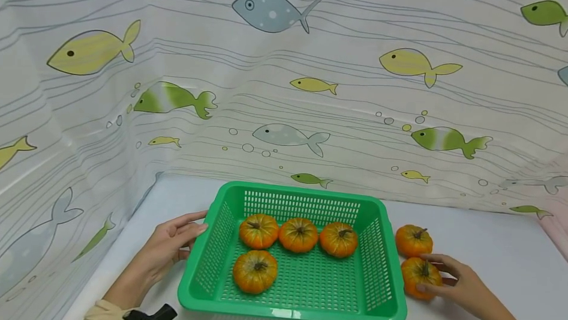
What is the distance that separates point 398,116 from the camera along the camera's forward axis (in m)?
0.561

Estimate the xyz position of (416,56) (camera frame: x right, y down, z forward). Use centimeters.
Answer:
(23.7, -20.5, 47.4)

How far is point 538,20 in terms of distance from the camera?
40.7 centimetres

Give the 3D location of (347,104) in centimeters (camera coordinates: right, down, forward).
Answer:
(13.0, -12.7, 56.0)

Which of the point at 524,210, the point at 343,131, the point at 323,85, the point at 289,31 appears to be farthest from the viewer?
the point at 524,210

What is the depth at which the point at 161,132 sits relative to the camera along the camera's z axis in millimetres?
604

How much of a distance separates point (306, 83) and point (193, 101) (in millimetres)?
224

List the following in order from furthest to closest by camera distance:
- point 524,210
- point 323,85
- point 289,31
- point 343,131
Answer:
point 524,210
point 343,131
point 323,85
point 289,31

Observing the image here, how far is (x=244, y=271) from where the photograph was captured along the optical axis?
20.00 inches

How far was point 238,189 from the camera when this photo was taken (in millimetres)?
608

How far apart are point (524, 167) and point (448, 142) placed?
172mm

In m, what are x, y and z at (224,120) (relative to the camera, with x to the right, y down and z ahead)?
(-0.124, -0.093, 0.597)

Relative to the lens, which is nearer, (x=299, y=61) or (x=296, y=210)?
(x=299, y=61)

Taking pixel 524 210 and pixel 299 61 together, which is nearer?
pixel 299 61

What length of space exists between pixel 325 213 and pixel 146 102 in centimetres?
43.4

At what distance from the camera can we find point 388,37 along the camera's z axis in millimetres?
456

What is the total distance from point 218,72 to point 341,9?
0.243m

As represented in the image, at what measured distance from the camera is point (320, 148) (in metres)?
0.635

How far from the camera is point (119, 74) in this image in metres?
0.399

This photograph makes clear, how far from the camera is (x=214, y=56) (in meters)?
0.488

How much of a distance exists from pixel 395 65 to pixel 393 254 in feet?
1.238

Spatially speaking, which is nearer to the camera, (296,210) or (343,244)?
(343,244)

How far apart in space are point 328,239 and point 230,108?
0.354 meters
